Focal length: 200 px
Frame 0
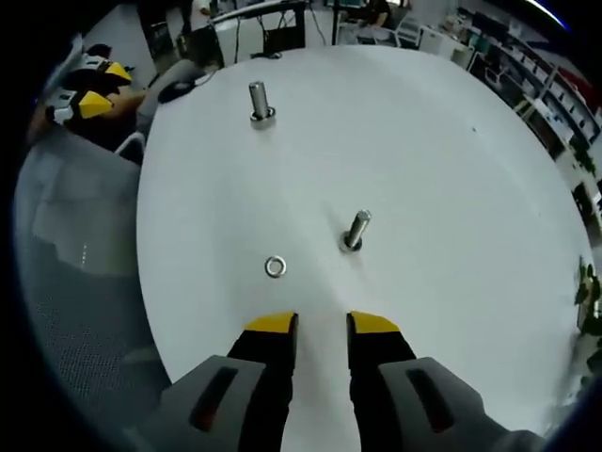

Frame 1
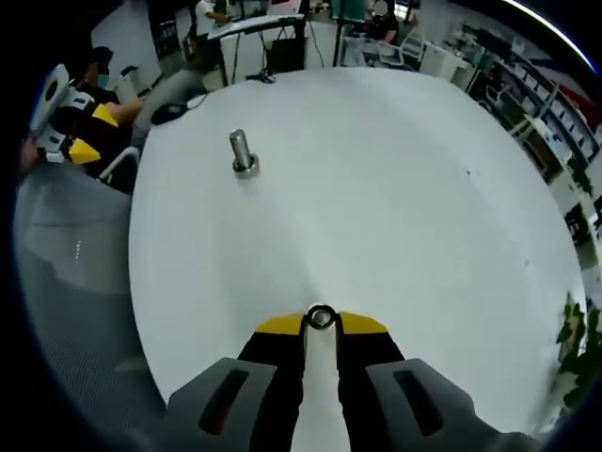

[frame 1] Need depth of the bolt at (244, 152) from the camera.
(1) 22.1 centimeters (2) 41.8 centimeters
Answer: 1
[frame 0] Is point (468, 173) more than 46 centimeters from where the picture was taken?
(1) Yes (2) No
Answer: 2
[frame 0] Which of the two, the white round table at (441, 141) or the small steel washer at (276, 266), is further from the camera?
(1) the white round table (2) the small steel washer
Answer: 1
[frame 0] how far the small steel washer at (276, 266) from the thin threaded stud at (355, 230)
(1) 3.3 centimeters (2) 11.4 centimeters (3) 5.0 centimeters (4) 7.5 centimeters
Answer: 4
